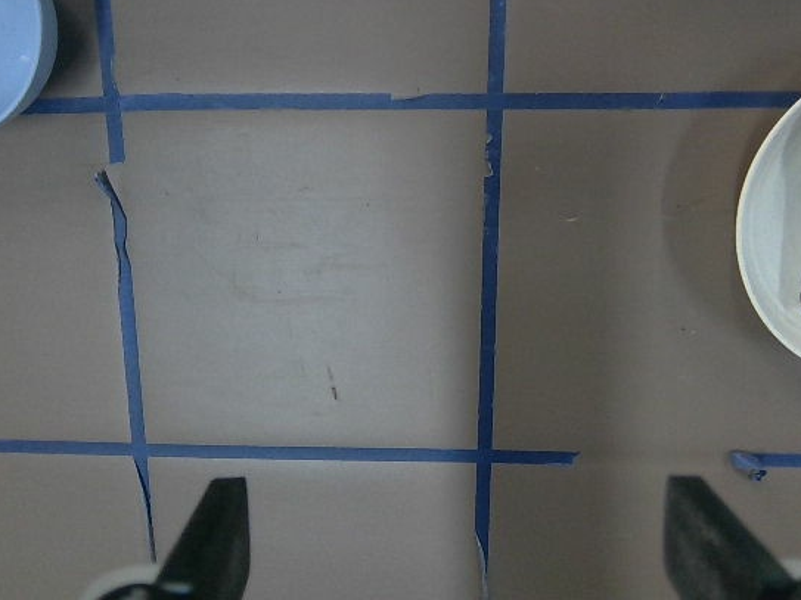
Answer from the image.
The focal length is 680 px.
Operator: Turned upside down by a half turn, would the image show the plate at pixel x=779, y=190 in its right half?
A: no
B: yes
Robot: A
Operator: Nudging the plate at pixel x=779, y=190 so it sits nearer the image's vertical centre line means moving it which way, left or right?
A: left
B: right
Robot: A
